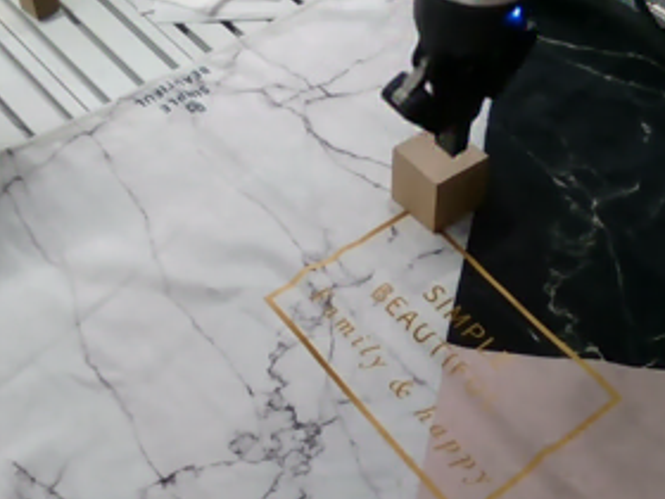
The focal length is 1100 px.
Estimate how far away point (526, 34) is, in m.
0.75
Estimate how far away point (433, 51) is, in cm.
69.4
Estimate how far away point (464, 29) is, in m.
0.67
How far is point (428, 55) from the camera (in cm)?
70.2
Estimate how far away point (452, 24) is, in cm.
66.8
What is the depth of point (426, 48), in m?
0.70
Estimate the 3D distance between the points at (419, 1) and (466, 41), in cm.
3.9
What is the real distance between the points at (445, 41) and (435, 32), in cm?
0.8
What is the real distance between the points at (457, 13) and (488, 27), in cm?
2.2
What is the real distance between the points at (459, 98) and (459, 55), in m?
0.03
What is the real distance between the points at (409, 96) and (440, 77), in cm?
2.4
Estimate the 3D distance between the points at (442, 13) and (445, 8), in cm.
0.4
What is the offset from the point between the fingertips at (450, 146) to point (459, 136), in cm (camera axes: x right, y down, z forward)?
0.5, -0.3, -2.6
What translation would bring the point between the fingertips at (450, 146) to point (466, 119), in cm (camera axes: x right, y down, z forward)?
1.0, -1.3, -3.3
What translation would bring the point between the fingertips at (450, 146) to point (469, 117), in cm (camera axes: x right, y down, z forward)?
1.2, -1.5, -3.2
